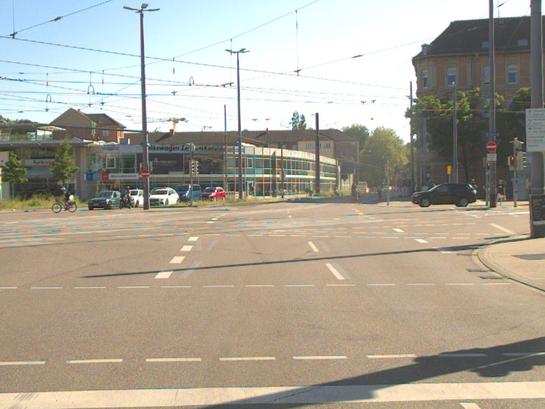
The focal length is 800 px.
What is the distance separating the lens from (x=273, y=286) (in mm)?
13338

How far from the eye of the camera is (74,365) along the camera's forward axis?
7015 mm

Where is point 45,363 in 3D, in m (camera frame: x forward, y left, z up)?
(7.23, 2.05, -1.37)

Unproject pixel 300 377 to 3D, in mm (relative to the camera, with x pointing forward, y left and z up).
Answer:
(6683, -233, -1368)

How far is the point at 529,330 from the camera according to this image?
30.3 feet

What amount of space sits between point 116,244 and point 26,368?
15.0 m

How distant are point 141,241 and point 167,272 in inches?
295

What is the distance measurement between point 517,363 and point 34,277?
964 cm

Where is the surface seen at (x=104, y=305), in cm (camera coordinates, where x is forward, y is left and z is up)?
(1089, 230, -131)

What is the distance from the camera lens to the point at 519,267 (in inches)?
650

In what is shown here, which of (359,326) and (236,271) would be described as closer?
(359,326)

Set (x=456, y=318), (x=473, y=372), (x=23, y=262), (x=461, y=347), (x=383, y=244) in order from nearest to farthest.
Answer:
(x=473, y=372) < (x=461, y=347) < (x=456, y=318) < (x=23, y=262) < (x=383, y=244)

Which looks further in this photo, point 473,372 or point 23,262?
point 23,262

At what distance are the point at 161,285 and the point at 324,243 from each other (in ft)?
32.4

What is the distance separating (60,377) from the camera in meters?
6.75

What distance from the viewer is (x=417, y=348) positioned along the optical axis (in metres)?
8.15

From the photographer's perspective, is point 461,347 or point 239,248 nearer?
point 461,347

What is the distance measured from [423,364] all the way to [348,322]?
7.08ft

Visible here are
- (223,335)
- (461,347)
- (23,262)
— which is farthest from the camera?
(23,262)

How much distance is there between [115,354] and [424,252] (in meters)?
13.6

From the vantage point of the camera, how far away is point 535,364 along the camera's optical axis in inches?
290

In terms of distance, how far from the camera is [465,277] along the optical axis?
49.1 ft

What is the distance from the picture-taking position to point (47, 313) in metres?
10.2
